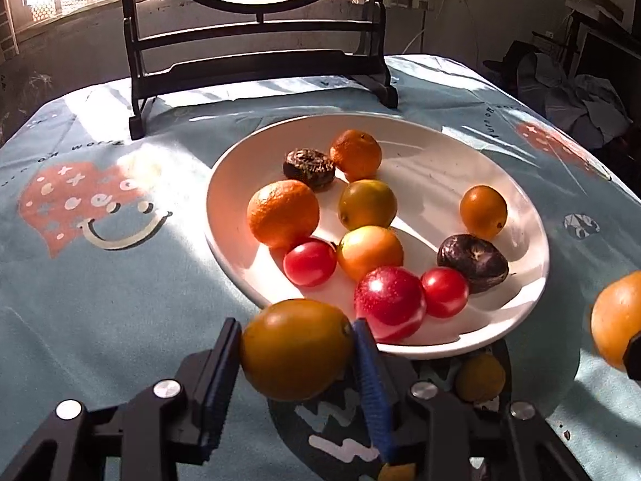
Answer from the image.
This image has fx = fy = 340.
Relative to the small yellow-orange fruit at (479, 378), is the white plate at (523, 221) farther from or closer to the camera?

farther

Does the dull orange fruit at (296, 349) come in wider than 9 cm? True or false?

false

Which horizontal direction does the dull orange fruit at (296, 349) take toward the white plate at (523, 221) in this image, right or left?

right

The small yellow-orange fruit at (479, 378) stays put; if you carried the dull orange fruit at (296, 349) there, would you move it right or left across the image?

right

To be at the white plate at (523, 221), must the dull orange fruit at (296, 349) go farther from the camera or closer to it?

farther

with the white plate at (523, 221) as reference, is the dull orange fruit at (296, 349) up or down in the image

down

